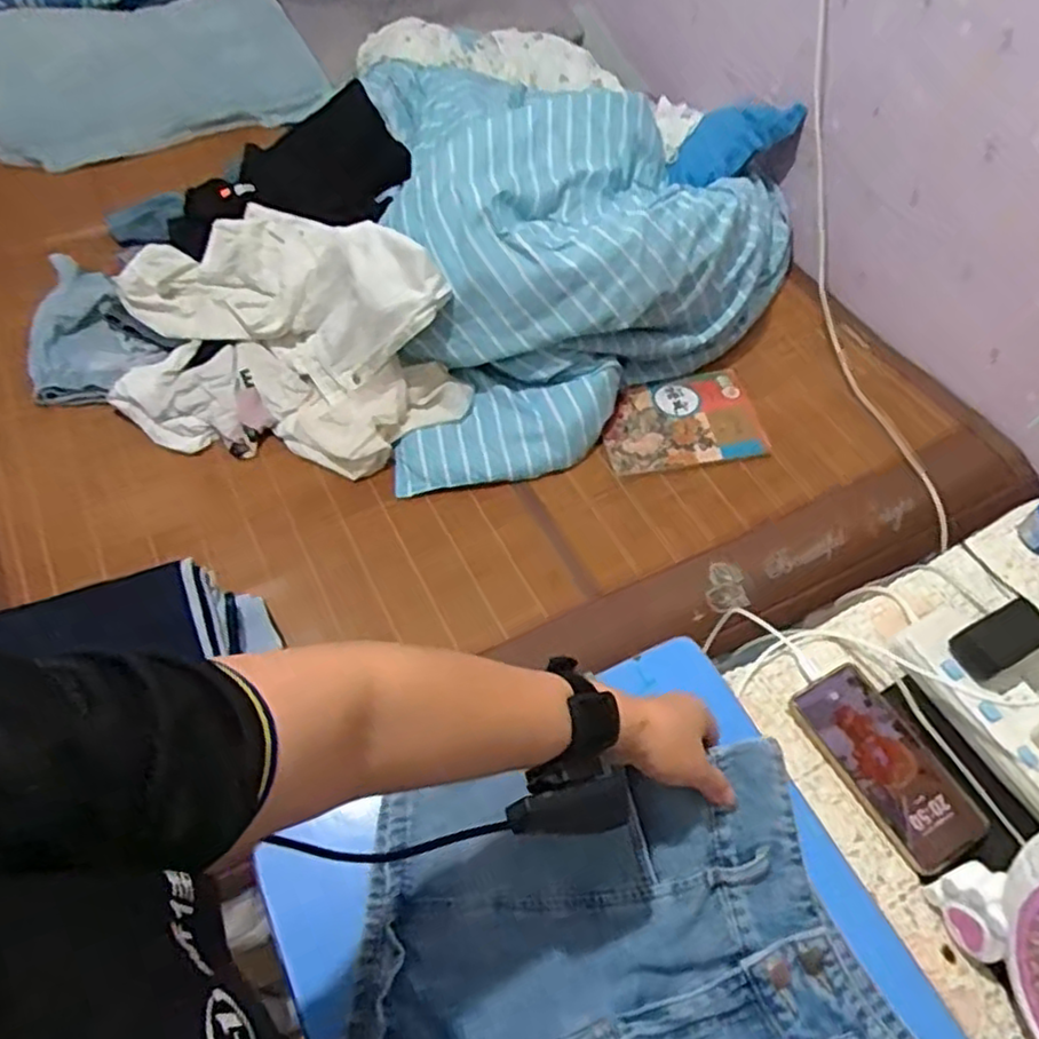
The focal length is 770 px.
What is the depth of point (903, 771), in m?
0.626
